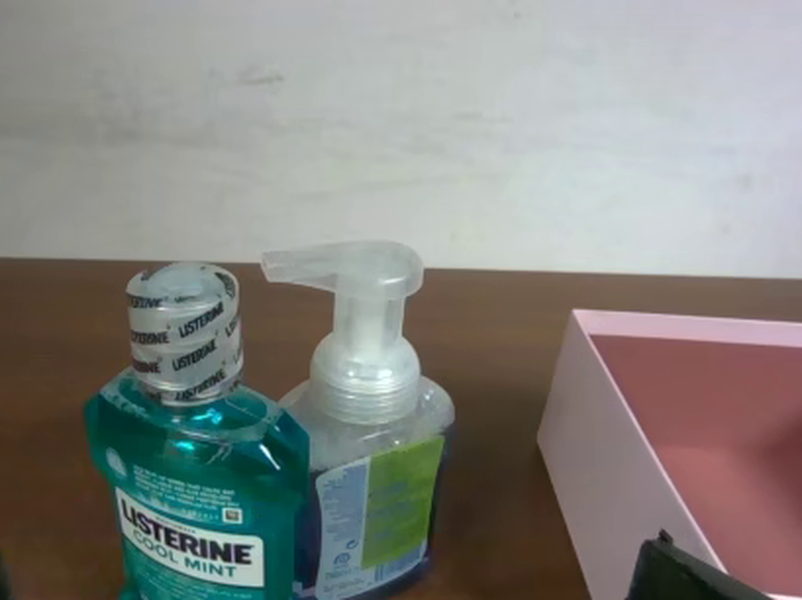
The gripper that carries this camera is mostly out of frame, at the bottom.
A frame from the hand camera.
Aligning the TCP with the box at column 746, row 434 requires a shift to the right.
The gap between the jaw tips and the teal mouthwash bottle at column 197, row 444 is about 9.8 cm.
The approach depth from the fingertips to the pump soap bottle at column 375, row 412 is about 12.7 cm.
The lateral move that lines the hand up with the pump soap bottle at column 375, row 412 is 1.8 cm right.
Along the gripper's pointing direction, the box at column 746, row 434 lies ahead of the fingertips by 25.4 cm.
